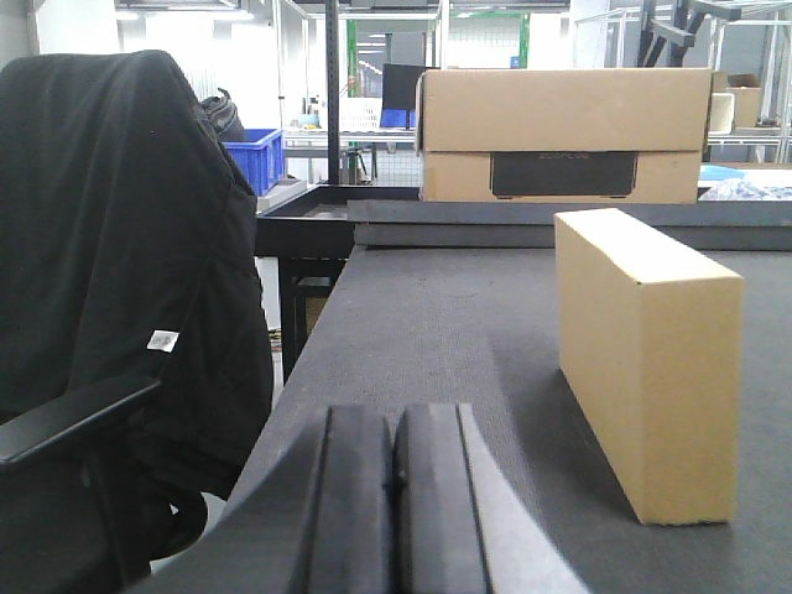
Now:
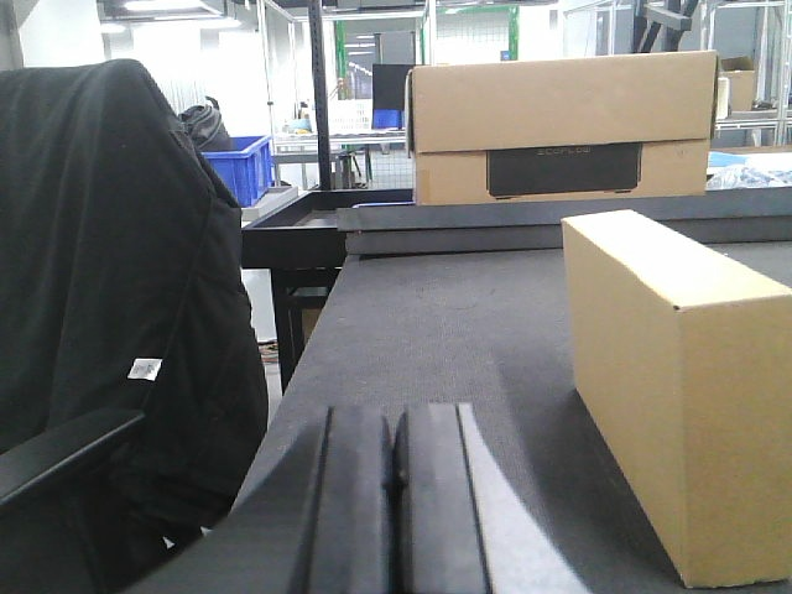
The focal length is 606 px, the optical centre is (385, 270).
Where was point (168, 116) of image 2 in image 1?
[194, 106]
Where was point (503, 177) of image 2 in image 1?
[505, 178]
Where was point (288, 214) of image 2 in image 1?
[297, 206]
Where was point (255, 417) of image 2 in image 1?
[262, 393]
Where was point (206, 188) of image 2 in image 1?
[225, 175]
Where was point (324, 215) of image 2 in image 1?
[331, 209]
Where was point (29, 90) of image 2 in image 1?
[62, 75]
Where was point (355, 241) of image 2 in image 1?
[363, 232]
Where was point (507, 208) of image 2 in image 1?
[509, 207]
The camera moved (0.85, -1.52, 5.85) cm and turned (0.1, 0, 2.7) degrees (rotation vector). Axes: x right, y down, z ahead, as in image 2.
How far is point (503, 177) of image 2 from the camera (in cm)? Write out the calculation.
Match in image 1: (505, 178)
Lens distortion: small
Without the rotation = (505, 178) rotated by (-0.1, 0, -2.7) degrees = (501, 174)
Parallax in y = 174 - 177 = -3 px, too small to triangulate
Estimated depth ≈ 101.9 cm
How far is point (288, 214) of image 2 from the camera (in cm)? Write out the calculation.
Match in image 1: (297, 206)
Lens distortion: small
Without the rotation = (297, 206) rotated by (-0.1, 0, -2.7) degrees = (294, 211)
Parallax in x = 294 - 288 = 6 px, too small to triangulate
Estimated depth ≈ 180.2 cm
